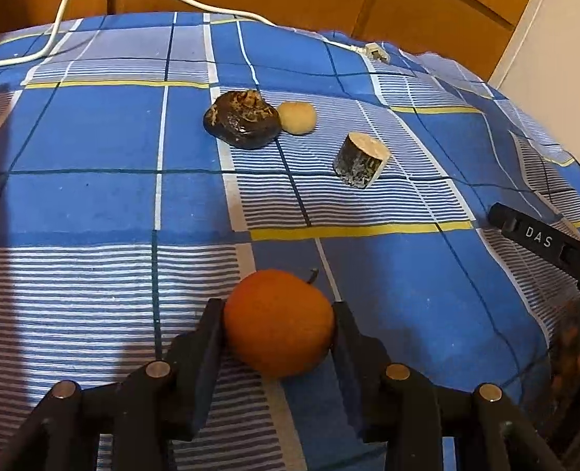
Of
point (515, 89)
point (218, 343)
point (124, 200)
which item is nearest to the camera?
point (218, 343)

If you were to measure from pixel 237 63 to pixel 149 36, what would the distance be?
0.382 ft

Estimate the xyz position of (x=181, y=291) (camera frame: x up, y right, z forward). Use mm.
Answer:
(-23, -44, 126)

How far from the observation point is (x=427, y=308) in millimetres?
153

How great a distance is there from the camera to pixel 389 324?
0.14 m

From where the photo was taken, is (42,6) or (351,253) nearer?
(351,253)

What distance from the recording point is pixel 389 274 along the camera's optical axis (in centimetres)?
16.1

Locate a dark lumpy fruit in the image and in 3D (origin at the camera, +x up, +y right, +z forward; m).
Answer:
[242,118], at (0.071, -0.029, 0.185)

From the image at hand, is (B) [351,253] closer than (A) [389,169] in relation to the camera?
Yes

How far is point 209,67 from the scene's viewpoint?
25.7 cm

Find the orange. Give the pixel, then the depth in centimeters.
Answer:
(279, 321), 9.5 centimeters

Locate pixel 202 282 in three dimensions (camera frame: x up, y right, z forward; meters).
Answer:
(-0.020, -0.037, 0.131)

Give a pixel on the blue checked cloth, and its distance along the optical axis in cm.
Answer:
(81,155), 15.6 cm

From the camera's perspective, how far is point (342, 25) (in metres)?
0.43

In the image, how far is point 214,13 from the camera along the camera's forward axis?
13.00 inches

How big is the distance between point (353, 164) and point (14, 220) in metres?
0.20

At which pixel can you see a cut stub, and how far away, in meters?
[360, 160], 0.190 meters

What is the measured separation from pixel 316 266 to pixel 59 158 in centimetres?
16.0

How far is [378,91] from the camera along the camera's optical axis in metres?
0.31

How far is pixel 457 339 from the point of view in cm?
14.3

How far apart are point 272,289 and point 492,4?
0.72 metres
